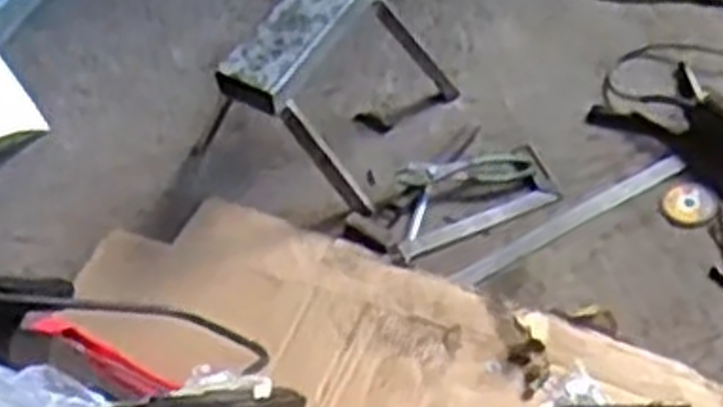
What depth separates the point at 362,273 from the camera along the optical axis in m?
1.707

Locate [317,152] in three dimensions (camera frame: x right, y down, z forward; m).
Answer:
(-0.066, -0.075, 1.768)

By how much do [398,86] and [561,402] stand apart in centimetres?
64.0

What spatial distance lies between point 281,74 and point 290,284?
299 mm

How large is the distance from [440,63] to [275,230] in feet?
1.479

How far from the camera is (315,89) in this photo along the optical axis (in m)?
2.002

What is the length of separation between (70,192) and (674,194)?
3.045ft

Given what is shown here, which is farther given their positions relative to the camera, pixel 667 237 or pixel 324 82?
pixel 324 82

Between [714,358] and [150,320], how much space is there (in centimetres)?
73.4

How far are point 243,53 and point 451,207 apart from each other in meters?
0.376

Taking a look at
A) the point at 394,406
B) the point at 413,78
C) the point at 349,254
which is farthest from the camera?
the point at 413,78

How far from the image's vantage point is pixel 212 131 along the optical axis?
6.274 feet

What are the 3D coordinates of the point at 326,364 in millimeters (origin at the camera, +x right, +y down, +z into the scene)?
(-47, 216, 1614)

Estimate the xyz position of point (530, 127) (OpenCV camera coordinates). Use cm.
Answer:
(26.5, -11.8, 188.8)

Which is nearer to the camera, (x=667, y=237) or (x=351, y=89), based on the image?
(x=667, y=237)

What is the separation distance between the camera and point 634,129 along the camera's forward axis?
183.5cm

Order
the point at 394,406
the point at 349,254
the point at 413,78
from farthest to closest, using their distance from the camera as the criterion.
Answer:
the point at 413,78 > the point at 349,254 > the point at 394,406

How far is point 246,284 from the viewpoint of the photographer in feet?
5.703

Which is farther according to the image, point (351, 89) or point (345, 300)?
point (351, 89)

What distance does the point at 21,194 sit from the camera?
1918 millimetres

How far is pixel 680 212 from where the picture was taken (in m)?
1.727

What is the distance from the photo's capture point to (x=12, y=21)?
2.169m

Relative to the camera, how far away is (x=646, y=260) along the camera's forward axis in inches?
65.63
